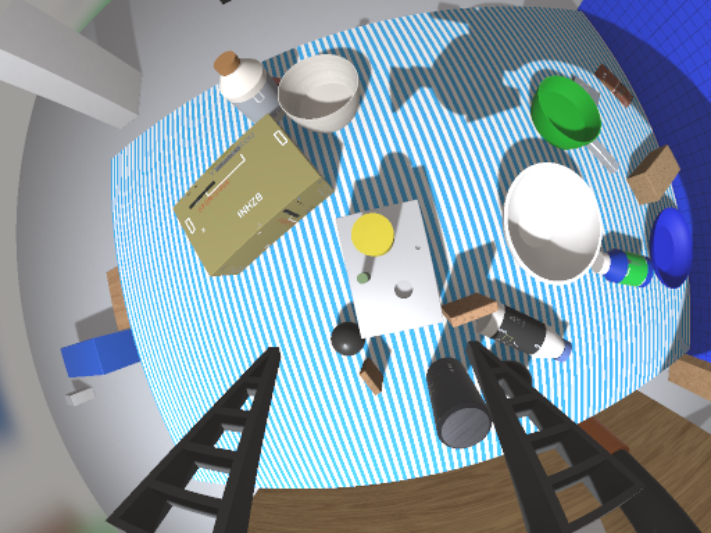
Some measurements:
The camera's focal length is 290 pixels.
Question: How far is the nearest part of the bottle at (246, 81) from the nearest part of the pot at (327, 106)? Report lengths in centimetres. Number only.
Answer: 1.0

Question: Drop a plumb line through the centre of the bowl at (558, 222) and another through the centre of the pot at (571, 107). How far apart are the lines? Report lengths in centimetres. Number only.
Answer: 17.8

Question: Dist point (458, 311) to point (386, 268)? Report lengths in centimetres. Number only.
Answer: 8.8

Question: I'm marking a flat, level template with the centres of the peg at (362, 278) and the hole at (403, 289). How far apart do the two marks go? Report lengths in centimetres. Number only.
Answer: 4.1

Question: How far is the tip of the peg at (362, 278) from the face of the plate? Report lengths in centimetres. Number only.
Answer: 3.1

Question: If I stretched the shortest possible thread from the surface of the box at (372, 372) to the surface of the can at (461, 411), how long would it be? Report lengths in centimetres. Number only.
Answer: 5.6

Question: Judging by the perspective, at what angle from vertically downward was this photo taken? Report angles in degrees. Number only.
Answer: 9

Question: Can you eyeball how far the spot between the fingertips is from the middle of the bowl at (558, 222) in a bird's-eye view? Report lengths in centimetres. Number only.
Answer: 21.1

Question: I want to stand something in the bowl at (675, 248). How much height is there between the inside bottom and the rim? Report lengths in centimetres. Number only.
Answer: 3.0

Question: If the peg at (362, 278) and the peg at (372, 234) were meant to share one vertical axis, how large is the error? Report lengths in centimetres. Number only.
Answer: 4.1

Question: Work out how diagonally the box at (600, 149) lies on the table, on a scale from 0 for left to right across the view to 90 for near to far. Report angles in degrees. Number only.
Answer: 40

